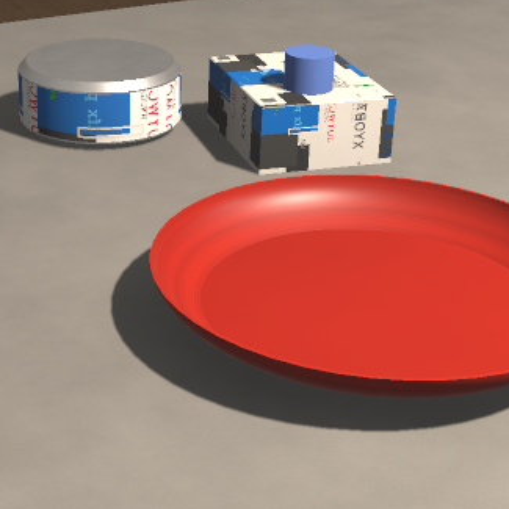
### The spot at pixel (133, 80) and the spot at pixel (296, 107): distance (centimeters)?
8.4

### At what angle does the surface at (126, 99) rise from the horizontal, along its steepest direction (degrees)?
88

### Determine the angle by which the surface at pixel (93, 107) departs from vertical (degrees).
0

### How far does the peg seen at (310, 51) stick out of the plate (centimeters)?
1.8

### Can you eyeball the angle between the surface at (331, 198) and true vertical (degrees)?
45

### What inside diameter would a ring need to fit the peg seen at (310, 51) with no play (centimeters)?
2.4

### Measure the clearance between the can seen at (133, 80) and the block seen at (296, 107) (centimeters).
1.6

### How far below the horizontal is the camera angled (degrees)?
26

